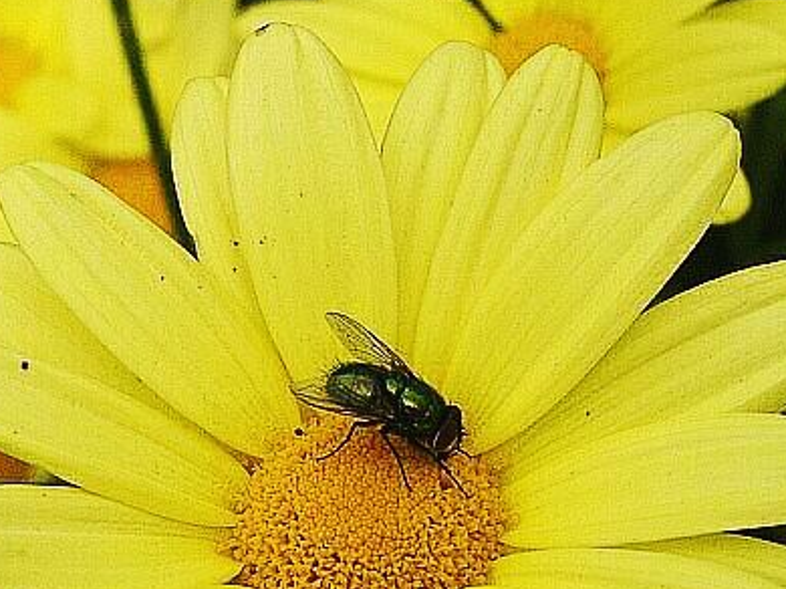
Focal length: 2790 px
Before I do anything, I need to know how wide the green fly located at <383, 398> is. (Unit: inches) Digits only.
0.3

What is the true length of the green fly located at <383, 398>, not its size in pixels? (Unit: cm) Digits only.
1.2

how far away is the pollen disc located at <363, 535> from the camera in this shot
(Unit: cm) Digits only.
16.0

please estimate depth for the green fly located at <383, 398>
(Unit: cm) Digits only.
15.7

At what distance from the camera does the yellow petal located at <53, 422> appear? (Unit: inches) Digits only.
6.0

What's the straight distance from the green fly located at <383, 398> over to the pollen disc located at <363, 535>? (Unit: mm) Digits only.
8

